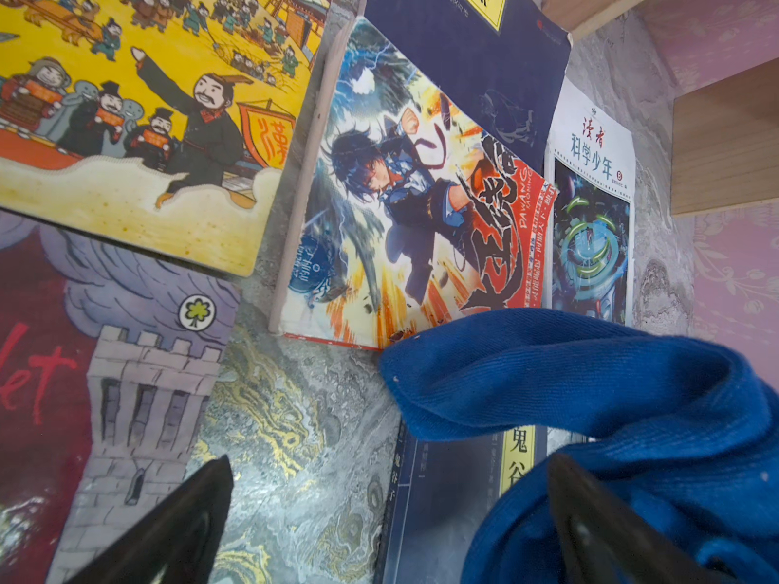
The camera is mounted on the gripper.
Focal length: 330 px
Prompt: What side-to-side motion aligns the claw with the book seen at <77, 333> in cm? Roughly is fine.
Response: left 11

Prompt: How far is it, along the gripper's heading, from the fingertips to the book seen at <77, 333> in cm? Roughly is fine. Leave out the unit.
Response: 3

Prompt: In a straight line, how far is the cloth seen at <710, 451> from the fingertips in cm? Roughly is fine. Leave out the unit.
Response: 11

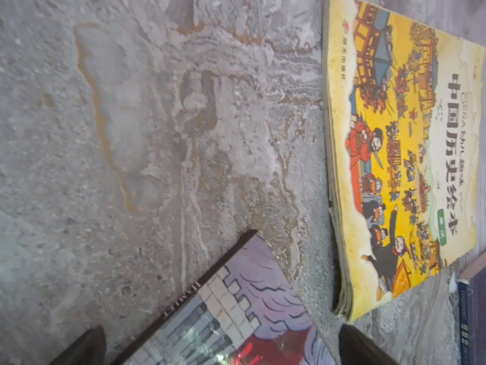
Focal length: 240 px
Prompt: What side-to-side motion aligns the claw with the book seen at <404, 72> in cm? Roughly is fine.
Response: right 14

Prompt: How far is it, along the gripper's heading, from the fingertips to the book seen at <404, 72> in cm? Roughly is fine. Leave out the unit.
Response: 14

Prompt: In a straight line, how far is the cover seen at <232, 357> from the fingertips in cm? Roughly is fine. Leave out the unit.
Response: 4

